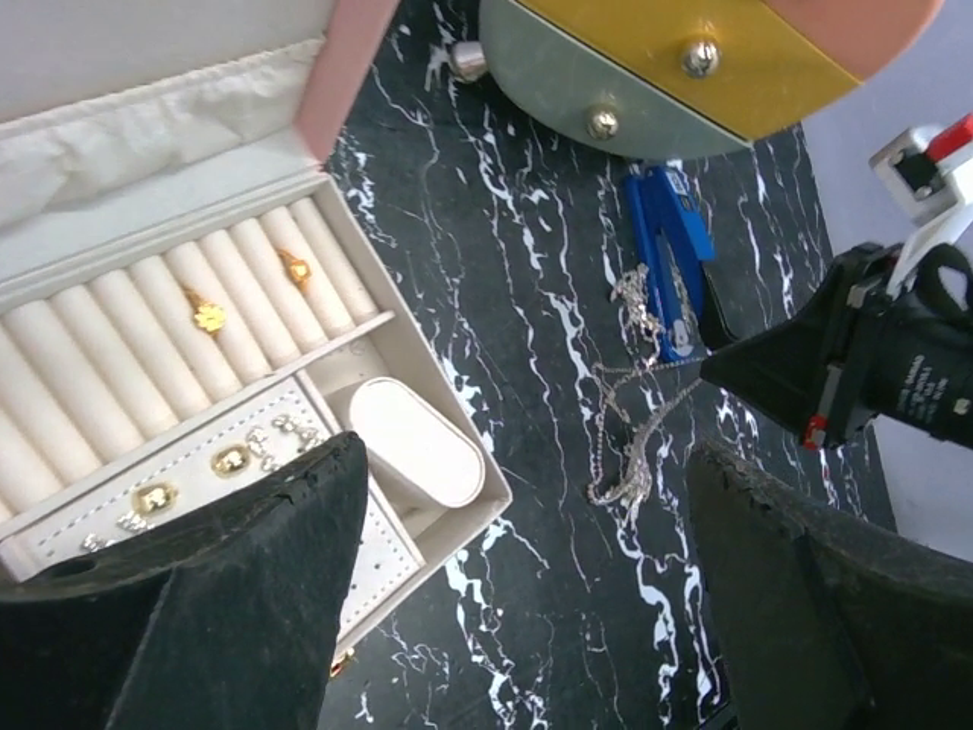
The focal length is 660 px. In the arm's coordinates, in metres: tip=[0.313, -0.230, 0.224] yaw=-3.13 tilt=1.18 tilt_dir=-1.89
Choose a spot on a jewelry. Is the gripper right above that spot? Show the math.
Jewelry: at (209, 312)
Where the gripper would land: (251, 475)
Error right in the picture ≈ -0.040 m
Error up in the picture ≈ 0.058 m
Picture right, in the arm's axes = (cos(yaw), sin(yaw)) = (cos(-3.13), sin(-3.13)) = (-1.000, -0.012)
Picture up, in the arm's axes = (-sin(yaw), cos(yaw)) = (0.012, -1.000)
Move = error right × picture right + error up × picture up = -0.040 × (-1.000, -0.012) + 0.058 × (0.012, -1.000) = (0.041, -0.058) m
New position = tip + move = (0.313, -0.230) + (0.041, -0.058) = (0.354, -0.288) m
Length of the move = √(0.041² + (-0.058)²) = 0.071 m
Lined up (within 0.02 m)? 0.071 ≥ 0.02, so no
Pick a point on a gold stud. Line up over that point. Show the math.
Gold stud: at (231, 460)
Where the gripper would land: (251, 475)
Error right in the picture ≈ -0.029 m
Error up in the picture ≈ 0.003 m
Picture right, in the arm's axes = (cos(yaw), sin(yaw)) = (cos(-3.13), sin(-3.13)) = (-1.000, -0.012)
Picture up, in the arm's axes = (-sin(yaw), cos(yaw)) = (0.012, -1.000)
Move = error right × picture right + error up × picture up = -0.029 × (-1.000, -0.012) + 0.003 × (0.012, -1.000) = (0.029, -0.003) m
New position = tip + move = (0.313, -0.230) + (0.029, -0.003) = (0.342, -0.233) m
Length of the move = √(0.029² + (-0.003)²) = 0.029 m
Lined up to begin with (within 0.02 m)? 0.029 ≥ 0.02, so no
